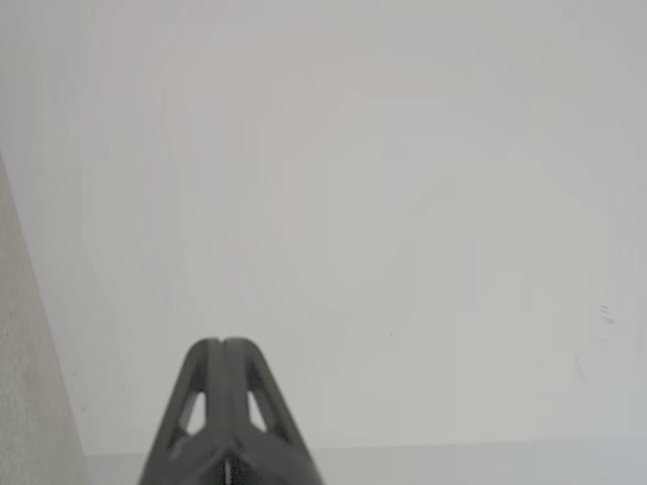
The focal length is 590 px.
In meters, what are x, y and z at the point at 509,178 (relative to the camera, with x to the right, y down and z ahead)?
(0.170, -0.060, 0.585)

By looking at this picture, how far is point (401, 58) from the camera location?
52.0cm

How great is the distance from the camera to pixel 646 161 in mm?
585

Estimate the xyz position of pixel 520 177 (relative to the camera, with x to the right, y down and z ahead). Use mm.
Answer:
(179, -60, 584)

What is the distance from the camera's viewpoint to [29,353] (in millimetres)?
353

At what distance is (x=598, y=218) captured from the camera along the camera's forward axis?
2.017ft

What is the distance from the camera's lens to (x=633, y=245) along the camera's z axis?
636 millimetres

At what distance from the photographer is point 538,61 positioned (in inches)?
20.70

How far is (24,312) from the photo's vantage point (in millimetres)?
350

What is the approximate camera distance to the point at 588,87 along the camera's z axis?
1.778ft

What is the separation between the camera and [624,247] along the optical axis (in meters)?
0.636
